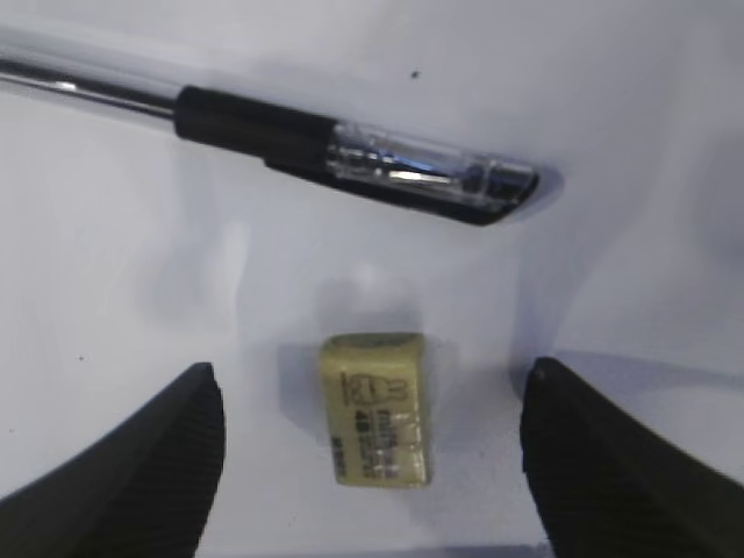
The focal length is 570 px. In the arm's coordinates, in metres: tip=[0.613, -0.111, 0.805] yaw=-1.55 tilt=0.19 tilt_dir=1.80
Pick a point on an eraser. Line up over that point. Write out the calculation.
Eraser: pixel (378, 406)
Going straight down, the gripper lands at: (368, 376)
Gap right in the picture: about 0.003 m
Gap up in the picture: about -0.004 m
Picture right, in the arm's axes = (cos(yaw), sin(yaw)) = (cos(-1.55), sin(-1.55)) = (0.021, -1.000)
Picture up, in the arm's axes = (-sin(yaw), cos(yaw)) = (1.000, 0.021)
Move = gap right * picture right + gap up * picture up = 0.003 * (0.021, -1.000) + (-0.004) * (1.000, 0.021) = (-0.004, -0.003) m
New position = tip + move = (0.613, -0.111) + (-0.004, -0.003) = (0.609, -0.114) m
Length of the move = sqrt((-0.004)^2 + (-0.003)^2) = 0.005 m
Lined up already (within 0.02 m)? 0.005 < 0.02, so yes
